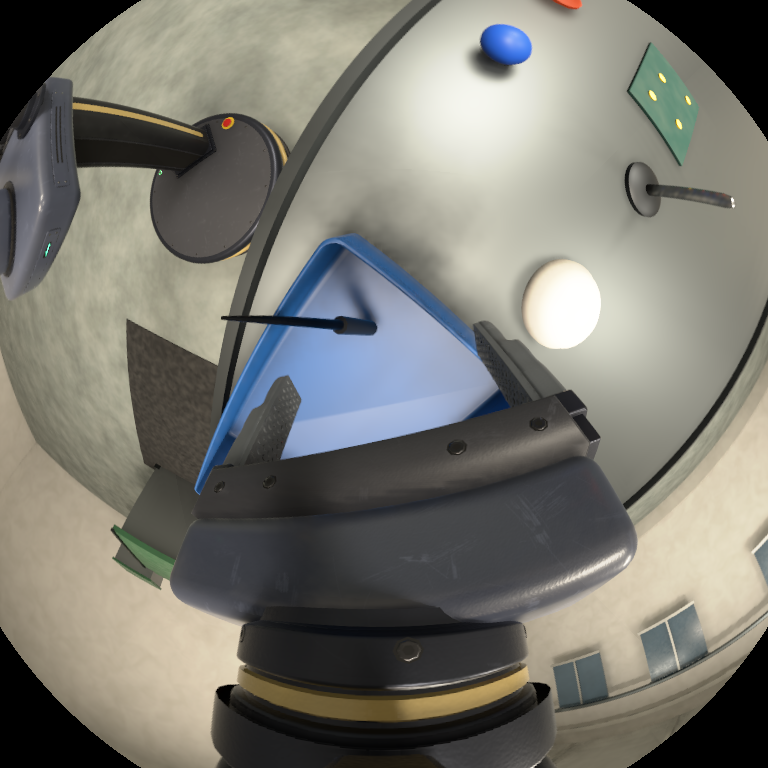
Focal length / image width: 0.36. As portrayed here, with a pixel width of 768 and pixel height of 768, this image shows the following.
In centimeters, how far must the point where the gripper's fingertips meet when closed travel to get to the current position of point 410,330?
14.5

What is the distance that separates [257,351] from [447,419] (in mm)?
261

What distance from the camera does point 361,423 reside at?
0.360 m

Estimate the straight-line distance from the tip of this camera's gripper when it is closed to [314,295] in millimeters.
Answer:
154

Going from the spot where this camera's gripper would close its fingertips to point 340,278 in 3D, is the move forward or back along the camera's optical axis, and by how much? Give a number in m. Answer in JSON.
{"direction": "forward", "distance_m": 0.103}

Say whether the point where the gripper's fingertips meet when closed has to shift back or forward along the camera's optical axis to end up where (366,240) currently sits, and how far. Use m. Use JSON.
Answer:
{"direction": "forward", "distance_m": 0.078}

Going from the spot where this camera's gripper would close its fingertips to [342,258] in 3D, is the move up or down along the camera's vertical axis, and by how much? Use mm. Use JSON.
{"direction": "up", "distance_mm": 111}

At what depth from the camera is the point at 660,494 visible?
2560 mm

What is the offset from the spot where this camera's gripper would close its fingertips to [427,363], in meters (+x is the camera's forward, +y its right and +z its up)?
(0.156, 0.052, 0.012)

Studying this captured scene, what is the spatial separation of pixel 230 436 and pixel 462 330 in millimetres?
362

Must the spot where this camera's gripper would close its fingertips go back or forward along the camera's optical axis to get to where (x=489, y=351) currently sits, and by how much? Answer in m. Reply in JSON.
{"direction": "back", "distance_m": 0.033}

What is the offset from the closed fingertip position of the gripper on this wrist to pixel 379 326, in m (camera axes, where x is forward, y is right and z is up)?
(0.131, -0.003, 0.050)

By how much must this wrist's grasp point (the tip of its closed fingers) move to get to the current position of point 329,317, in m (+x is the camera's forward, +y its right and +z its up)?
(0.125, -0.056, 0.059)

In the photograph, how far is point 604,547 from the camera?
0.095 ft

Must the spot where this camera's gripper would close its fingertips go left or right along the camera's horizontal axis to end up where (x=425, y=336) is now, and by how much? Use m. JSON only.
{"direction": "right", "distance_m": 0.047}

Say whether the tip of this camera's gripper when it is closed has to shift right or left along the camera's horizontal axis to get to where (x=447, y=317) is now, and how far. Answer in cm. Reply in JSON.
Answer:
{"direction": "right", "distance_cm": 4.9}

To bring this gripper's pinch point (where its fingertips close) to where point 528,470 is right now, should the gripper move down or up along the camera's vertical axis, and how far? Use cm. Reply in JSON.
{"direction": "down", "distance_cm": 3.0}

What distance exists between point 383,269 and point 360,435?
0.860ft

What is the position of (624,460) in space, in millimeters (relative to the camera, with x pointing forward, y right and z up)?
(450, 564, -179)

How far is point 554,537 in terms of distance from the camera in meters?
0.035
